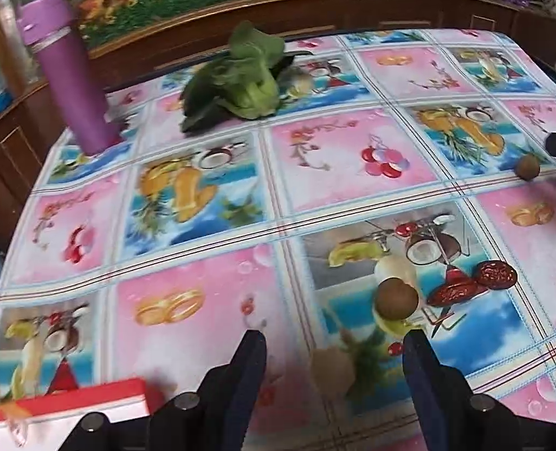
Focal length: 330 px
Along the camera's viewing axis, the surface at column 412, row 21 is 1.08 metres out.
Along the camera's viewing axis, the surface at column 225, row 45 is 1.05 metres out.
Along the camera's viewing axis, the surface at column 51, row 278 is 0.26 metres out.
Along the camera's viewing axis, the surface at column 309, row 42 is 0.46 metres out.
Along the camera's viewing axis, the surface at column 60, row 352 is 0.21 metres out.
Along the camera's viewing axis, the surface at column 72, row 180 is 0.35 metres out.
